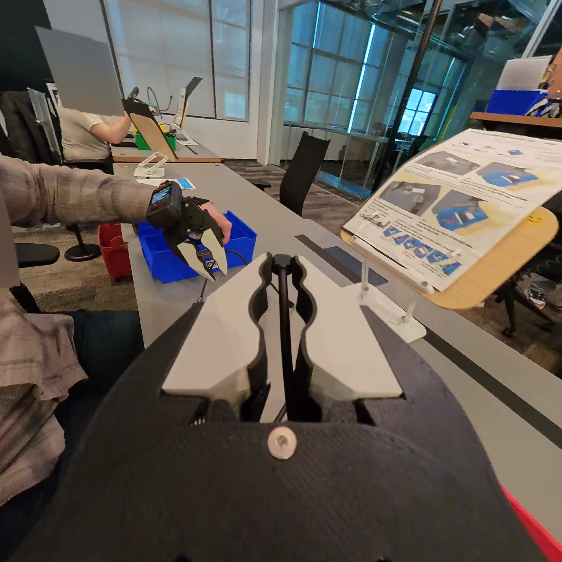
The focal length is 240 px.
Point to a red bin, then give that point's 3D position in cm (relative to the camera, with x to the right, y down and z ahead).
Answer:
(111,252), at (-107.8, -18.1, 149.5)

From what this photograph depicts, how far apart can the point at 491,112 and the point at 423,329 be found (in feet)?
5.051

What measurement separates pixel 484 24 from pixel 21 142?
5911mm

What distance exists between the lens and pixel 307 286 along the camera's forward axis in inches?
4.11

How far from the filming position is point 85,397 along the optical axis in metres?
0.419

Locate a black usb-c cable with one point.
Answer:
[284, 319]

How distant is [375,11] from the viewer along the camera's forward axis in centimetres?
427.4

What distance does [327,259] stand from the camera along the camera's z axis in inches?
32.75

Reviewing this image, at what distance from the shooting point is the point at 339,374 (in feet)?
0.223

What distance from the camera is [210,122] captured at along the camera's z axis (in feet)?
15.177

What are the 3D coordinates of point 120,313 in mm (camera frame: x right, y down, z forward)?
(-397, 81, 582)

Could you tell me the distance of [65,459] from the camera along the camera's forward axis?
33.6cm

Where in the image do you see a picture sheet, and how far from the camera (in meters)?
(456,212), 0.472 meters

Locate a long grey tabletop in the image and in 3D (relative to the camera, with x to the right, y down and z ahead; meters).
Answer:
(263, 197), at (-0.100, -0.476, 1.338)

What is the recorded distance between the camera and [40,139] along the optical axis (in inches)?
65.88

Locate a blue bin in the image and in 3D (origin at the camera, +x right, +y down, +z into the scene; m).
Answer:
(243,240), at (-0.108, -0.116, 0.675)

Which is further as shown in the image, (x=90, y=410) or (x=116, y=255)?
(x=116, y=255)

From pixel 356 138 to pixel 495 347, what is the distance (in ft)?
18.008

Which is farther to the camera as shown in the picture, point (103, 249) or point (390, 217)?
point (103, 249)

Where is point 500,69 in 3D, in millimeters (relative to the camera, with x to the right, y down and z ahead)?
(3340, -3219, 3589)

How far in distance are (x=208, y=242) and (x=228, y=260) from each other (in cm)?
27.3

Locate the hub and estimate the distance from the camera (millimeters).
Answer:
(203, 253), 437 millimeters
